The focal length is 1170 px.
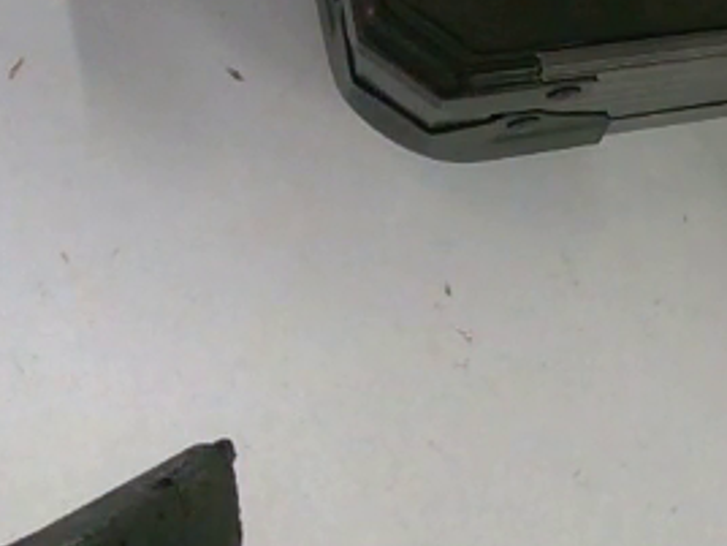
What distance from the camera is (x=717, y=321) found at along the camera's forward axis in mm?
234

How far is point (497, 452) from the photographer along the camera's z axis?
0.224 metres

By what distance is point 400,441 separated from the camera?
223 millimetres

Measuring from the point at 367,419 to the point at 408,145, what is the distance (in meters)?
0.052

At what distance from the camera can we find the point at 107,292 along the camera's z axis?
224 millimetres

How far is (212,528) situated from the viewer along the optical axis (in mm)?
143

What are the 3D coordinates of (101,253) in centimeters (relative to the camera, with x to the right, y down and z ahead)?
(-4.6, -0.3, 22.5)

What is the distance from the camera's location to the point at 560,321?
231 millimetres

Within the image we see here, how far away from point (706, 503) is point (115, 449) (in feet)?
0.371

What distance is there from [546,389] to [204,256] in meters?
0.070

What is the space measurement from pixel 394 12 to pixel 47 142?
0.250 feet

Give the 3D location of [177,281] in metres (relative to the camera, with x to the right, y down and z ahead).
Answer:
(-0.033, 0.002, 0.226)

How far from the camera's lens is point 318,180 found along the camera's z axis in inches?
9.13

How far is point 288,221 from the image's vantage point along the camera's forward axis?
23.0cm

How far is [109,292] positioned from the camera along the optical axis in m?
0.224

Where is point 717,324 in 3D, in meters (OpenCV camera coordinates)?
(0.073, 0.011, 0.234)
